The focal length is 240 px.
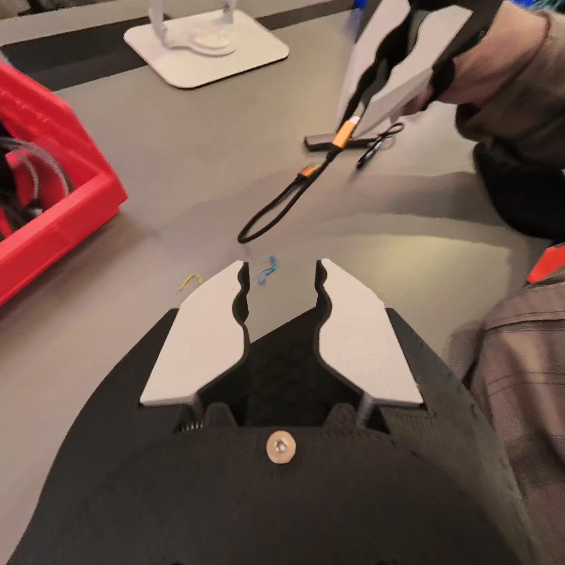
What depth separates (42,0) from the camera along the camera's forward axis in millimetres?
1597

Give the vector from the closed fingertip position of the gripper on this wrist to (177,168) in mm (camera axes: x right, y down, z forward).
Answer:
(-127, -127, 143)

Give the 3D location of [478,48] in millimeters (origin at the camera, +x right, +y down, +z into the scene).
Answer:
(162, -192, 195)

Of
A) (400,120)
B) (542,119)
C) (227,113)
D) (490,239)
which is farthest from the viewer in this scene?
(400,120)

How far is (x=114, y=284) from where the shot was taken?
8.78 inches

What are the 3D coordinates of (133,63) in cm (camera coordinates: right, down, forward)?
(-21.9, -32.1, 34.8)

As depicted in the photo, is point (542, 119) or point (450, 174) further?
point (450, 174)

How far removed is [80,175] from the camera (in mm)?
236

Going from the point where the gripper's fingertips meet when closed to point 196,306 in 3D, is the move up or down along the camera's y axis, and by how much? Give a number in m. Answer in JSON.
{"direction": "down", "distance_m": 0.020}

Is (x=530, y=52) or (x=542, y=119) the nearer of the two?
(x=530, y=52)

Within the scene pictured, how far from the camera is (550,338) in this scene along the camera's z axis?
0.616ft

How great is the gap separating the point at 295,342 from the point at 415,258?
182 mm

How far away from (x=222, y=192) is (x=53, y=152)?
15.9cm

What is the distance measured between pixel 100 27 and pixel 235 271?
0.540 m

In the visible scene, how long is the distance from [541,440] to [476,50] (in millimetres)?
305

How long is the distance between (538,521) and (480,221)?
305mm

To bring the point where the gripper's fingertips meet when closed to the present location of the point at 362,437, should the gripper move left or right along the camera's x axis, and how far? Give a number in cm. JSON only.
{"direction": "right", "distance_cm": 1.7}

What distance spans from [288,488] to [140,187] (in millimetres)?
313

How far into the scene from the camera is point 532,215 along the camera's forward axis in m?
0.312

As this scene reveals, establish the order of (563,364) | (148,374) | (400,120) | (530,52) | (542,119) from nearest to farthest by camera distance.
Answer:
(148,374) → (563,364) → (530,52) → (542,119) → (400,120)

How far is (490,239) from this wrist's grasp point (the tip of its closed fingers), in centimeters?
32.0

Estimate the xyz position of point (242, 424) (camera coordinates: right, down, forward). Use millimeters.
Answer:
(-30, 107, 178)

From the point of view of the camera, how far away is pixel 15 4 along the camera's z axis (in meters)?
1.538

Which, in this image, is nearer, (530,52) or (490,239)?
(530,52)

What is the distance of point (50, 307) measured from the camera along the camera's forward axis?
0.681 ft

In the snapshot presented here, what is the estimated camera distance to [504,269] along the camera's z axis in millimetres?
292

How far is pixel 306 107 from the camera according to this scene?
0.364m
